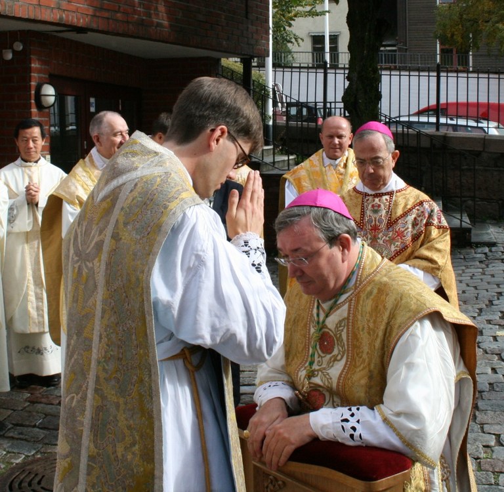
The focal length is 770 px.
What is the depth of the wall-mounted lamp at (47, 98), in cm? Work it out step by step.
Edges: (45, 82), (45, 110)
True size: about 28.4 cm
Size in the image = 110 - 82 = 28 px
Depth = focal length * true size / size in the image = 770 * 28.4 / 28 = 781.0 cm
